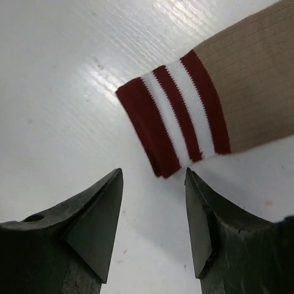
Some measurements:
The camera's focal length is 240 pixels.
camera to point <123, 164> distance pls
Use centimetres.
Depth: 19.1 cm.
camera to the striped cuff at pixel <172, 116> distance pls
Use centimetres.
Depth: 16.9 cm.
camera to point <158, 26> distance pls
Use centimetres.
Depth: 15.3 cm.
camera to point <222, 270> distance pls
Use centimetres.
Depth: 6.1 cm.
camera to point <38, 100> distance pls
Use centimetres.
Depth: 18.9 cm.
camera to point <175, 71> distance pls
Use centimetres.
Depth: 15.9 cm.
